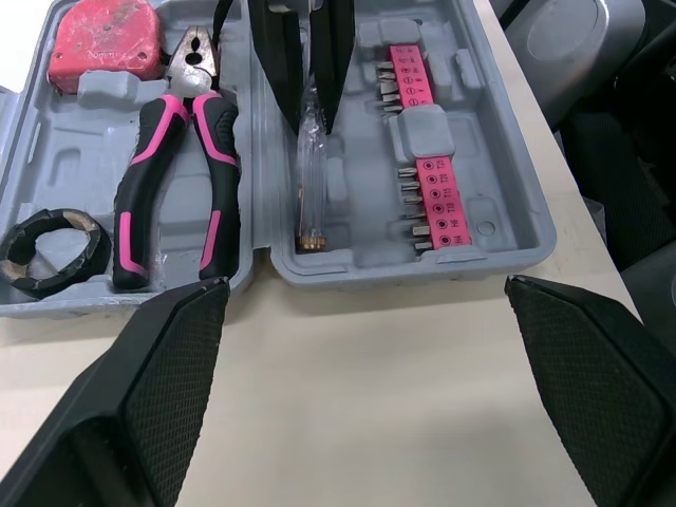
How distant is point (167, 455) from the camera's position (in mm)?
66

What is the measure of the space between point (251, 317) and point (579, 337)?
0.133 m

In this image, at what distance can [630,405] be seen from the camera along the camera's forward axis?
61 mm

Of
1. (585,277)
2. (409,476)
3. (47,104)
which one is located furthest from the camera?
(47,104)

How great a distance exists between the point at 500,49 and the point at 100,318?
257mm

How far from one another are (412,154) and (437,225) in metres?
0.038

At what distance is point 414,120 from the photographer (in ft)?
0.654

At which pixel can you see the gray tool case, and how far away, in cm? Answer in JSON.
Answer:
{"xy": [498, 228], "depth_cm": 18.3}

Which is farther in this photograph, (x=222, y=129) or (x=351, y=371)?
(x=222, y=129)

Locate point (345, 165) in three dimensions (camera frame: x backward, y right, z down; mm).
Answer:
(-198, 3, -42)

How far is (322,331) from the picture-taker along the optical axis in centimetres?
17.4

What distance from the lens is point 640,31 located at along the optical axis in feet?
1.068

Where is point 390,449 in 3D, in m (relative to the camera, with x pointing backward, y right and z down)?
(-0.155, 0.019, 0.073)

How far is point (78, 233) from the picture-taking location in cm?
18.8

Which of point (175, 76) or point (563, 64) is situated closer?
point (175, 76)

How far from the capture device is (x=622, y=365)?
6.2cm

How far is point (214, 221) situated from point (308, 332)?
62 millimetres

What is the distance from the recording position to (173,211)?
0.623ft
